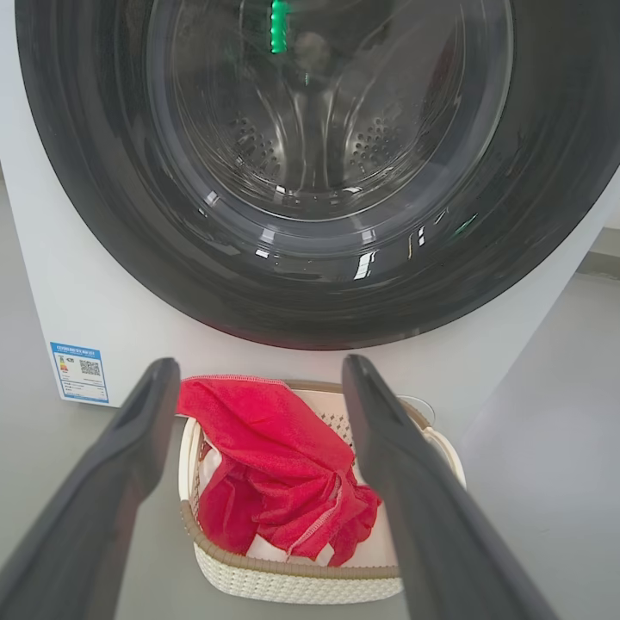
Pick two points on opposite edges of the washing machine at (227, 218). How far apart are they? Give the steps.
True size ≈ 60.4 cm
Opposite edges: (14, 218), (604, 218)
Apparent size = 604 - 14 = 590 px
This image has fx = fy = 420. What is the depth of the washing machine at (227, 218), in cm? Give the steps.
Distance from the camera = focal length * true size / apparent size = 420 * 60.4 / 590 = 43.0 cm
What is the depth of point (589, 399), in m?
0.796
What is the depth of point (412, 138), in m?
0.395
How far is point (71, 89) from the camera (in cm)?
33.9
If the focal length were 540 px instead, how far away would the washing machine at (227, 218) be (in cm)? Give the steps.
Distance from the camera = focal length * true size / apparent size = 540 * 60.4 / 590 = 55.3 cm
